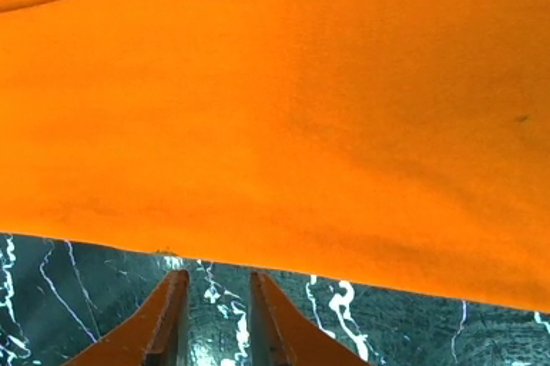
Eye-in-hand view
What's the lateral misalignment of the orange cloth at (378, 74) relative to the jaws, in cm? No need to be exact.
right by 5 cm
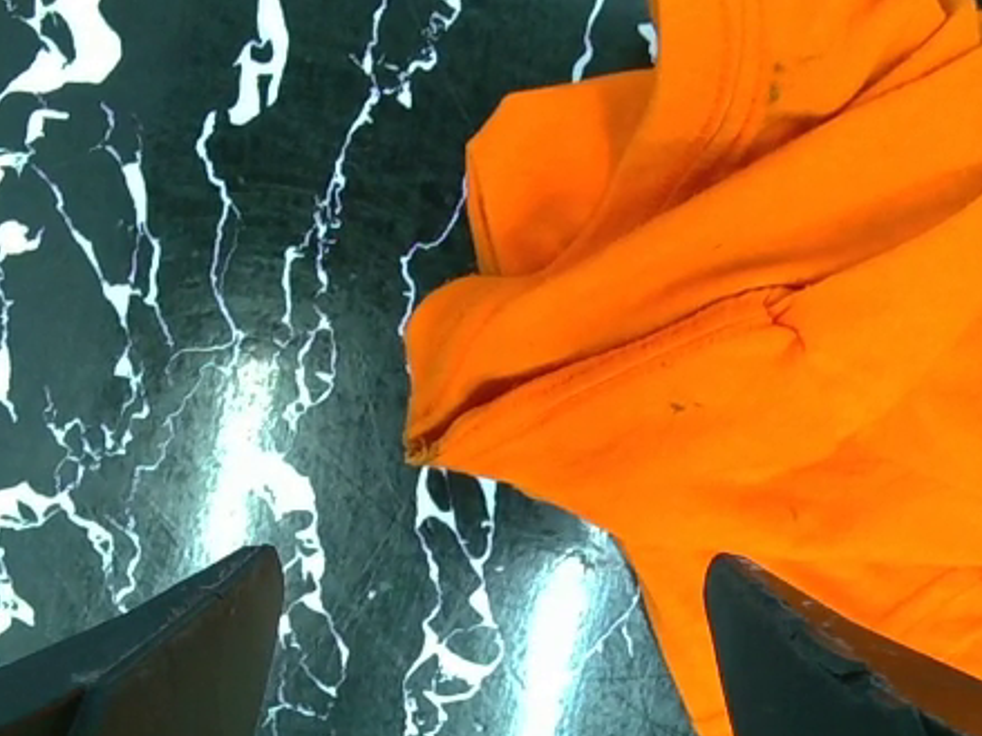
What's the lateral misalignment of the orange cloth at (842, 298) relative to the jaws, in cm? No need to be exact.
right by 8 cm
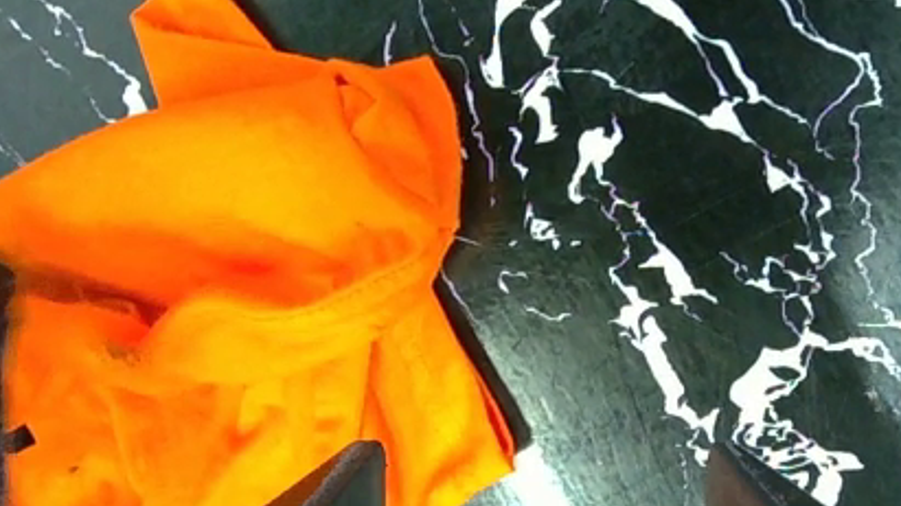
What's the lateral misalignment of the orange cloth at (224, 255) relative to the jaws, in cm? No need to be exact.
left by 9 cm
